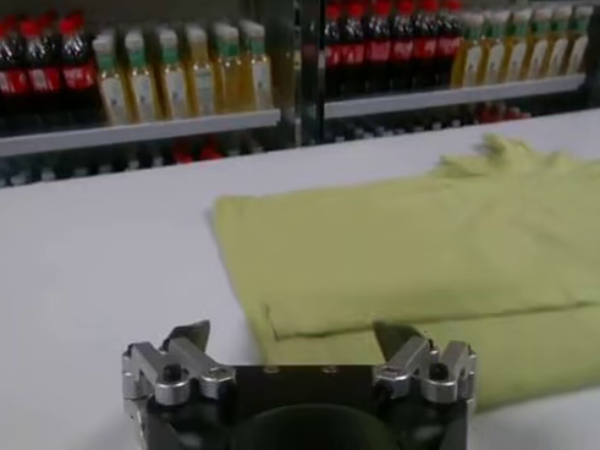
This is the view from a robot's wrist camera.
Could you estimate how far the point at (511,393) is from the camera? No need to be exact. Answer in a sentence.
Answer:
That's 242 mm.
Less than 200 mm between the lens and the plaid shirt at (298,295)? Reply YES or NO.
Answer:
I'd need a view that shows the plaid shirt, and this one doesn't.
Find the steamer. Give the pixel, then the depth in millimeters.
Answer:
I'd need a view that shows the steamer, and this one doesn't.
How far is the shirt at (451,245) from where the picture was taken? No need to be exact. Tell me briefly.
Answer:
About 371 mm from the camera.
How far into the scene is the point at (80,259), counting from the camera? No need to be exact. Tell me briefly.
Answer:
348 mm or so.
